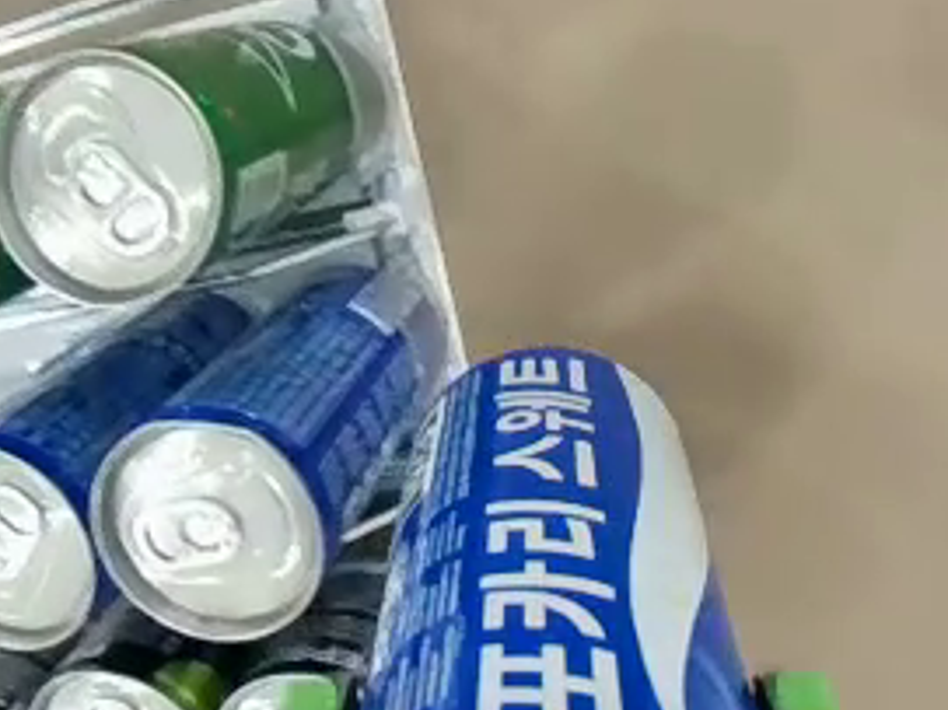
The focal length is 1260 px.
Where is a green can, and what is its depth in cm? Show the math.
Position in the image: (145, 159)
Endpoints: (127, 51), (237, 242)
Size in pixels = √((237 - 127)² + (242 - 51)²) = 220 px
Actual size ≈ 4.4 cm
Depth = focal length · actual size / size in pixels = 1260 · 4.4 / 220 = 25.2 cm
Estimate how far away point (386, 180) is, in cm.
36.7
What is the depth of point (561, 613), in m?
0.132
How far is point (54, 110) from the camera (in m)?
0.234
